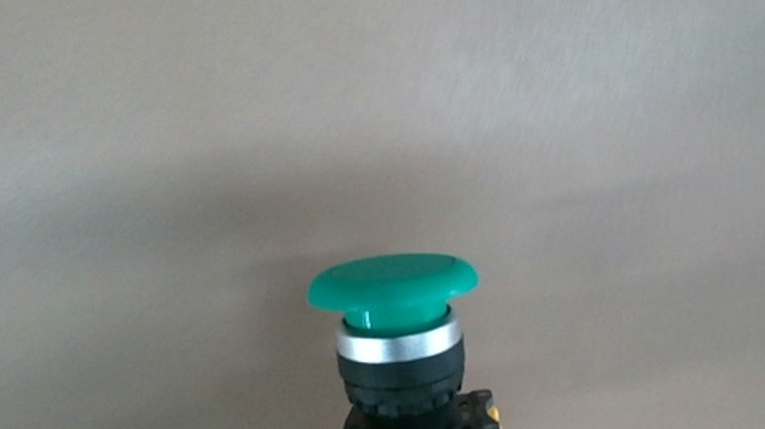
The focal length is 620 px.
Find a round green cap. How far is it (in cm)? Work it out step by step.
Location: (392, 294)
Endpoints: (311, 302), (472, 287)
Size in the image = √((472 - 311)² + (302 - 287)²) = 162 px
Real size ≈ 3.9 cm
Depth = focal length × real size / size in the image = 620 × 3.9 / 162 = 14.9 cm
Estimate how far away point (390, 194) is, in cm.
22.7
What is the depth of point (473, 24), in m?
0.22
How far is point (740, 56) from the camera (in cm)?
22.6
